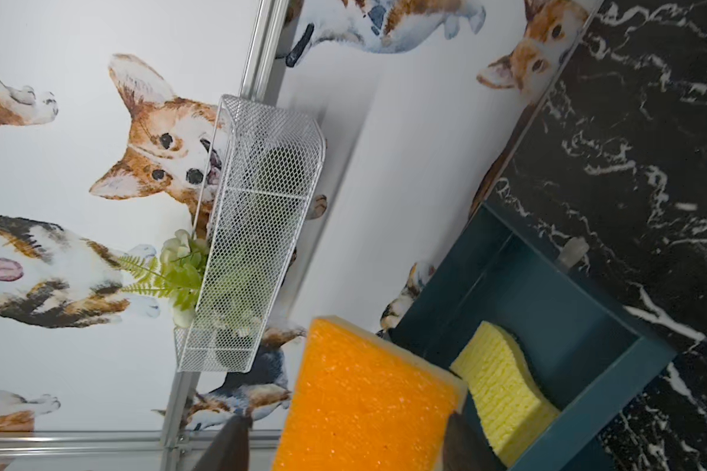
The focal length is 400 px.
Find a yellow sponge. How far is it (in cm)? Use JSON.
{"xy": [515, 411], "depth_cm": 34.8}
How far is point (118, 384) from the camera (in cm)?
78.4
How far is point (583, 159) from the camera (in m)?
0.518
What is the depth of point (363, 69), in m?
0.562
